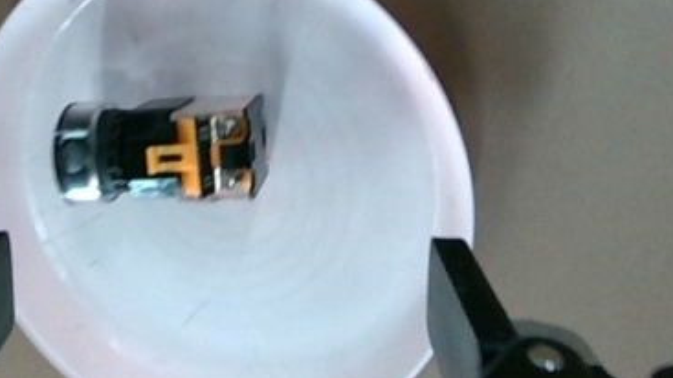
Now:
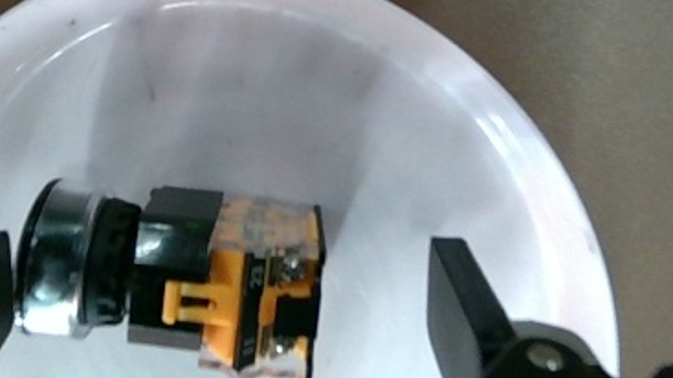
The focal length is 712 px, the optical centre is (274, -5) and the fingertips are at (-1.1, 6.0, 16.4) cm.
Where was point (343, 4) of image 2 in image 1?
out of view
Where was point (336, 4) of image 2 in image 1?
out of view
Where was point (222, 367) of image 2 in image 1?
[195, 198]
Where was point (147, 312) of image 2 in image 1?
[138, 170]
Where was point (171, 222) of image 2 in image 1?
[148, 112]
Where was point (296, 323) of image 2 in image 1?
[237, 161]
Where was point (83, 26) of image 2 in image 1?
[80, 0]
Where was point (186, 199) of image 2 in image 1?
[163, 103]
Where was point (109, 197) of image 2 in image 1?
[107, 108]
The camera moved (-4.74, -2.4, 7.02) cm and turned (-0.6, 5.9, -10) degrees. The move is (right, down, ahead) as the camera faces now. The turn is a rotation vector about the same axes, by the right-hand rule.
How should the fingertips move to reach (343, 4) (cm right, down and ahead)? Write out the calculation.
Match in image 1: out of view, so can't triangulate
Depth by eye ~ 16.2 cm
Right of the camera = (x - centre x) * depth / focal length = (343 - 274) * 16.2 / 712 = 1.6 cm
Down from the camera = (y - centre y) * depth / focal length = (4 - (-5)) * 16.2 / 712 = 0.2 cm
From the fingertips = (right, down, depth) - fingertips = (1.6, 0.2, 16.2) - (-1.1, 6.0, 16.4) = (2.7, -5.8, -0.2) cm
Between the fingers? no
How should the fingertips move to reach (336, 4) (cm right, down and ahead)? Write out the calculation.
Match in image 1: out of view, so can't triangulate
Depth by eye ~ 16.3 cm
Right of the camera = (x - centre x) * depth / focal length = (336 - 274) * 16.3 / 712 = 1.4 cm
Down from the camera = (y - centre y) * depth / focal length = (4 - (-5)) * 16.3 / 712 = 0.2 cm
From the fingertips = (right, down, depth) - fingertips = (1.4, 0.2, 16.3) - (-1.1, 6.0, 16.4) = (2.5, -5.8, -0.1) cm
Between the fingers? no
